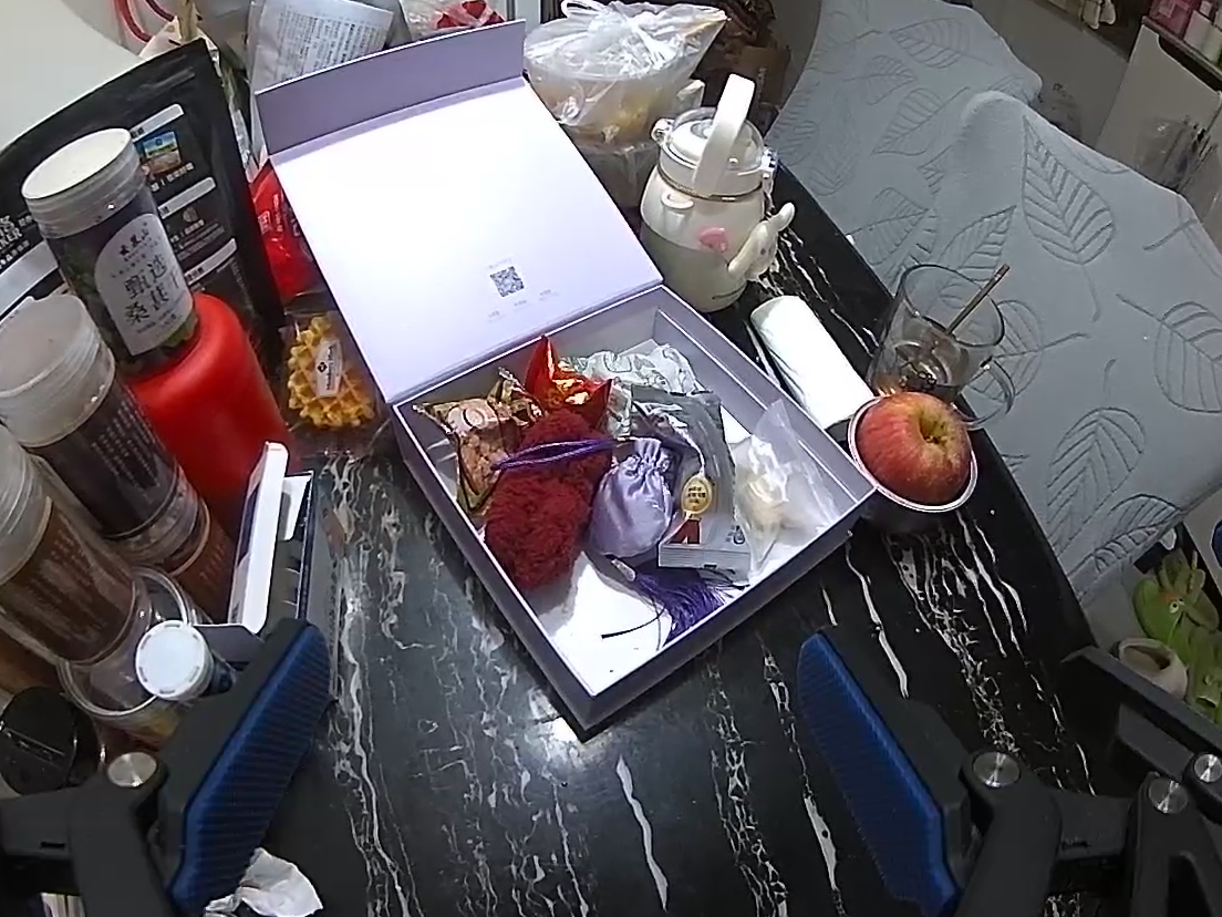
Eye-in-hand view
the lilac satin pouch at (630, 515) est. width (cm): 4.8
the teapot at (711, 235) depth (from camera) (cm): 48.0
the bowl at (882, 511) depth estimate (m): 0.410
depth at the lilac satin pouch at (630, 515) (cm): 39.1
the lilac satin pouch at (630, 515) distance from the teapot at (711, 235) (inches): 8.9
